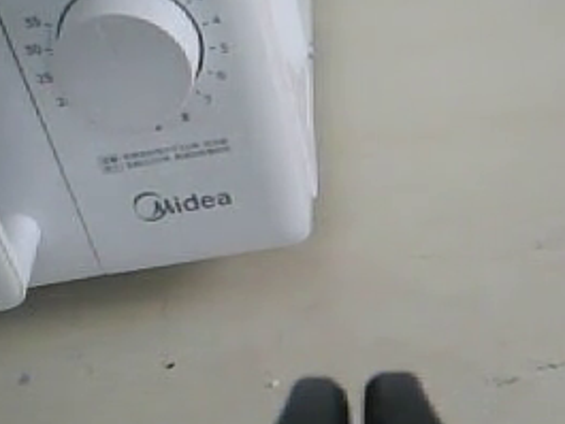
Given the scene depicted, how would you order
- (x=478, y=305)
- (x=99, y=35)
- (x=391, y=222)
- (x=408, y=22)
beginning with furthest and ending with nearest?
(x=408, y=22)
(x=391, y=222)
(x=478, y=305)
(x=99, y=35)

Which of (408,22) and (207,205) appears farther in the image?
(408,22)

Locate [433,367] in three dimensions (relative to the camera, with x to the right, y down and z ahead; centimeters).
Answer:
(5.2, 5.4, 36.3)

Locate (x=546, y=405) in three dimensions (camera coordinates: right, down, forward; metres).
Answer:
(0.086, 0.063, 0.339)

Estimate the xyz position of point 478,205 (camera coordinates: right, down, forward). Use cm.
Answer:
(8.1, -0.3, 42.8)

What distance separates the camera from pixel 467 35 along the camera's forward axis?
53.8 centimetres

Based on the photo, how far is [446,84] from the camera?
50.5cm

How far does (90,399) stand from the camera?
15.29 inches

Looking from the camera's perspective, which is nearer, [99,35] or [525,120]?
[99,35]

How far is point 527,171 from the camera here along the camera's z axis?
0.438 metres

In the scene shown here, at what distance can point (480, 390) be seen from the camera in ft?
1.149

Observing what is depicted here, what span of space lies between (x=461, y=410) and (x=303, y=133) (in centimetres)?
12.9

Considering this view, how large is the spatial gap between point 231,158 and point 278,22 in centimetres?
5.1

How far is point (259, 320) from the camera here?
401mm

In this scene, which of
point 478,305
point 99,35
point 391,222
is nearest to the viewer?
point 99,35

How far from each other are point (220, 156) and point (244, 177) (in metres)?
0.013

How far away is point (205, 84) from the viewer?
35.3cm

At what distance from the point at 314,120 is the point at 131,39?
0.184 metres

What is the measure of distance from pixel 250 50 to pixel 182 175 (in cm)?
5.5

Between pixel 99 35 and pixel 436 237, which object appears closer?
pixel 99 35

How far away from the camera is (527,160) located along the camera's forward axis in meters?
0.444

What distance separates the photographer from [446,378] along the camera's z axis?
1.173 ft

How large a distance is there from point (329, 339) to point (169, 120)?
3.88 inches
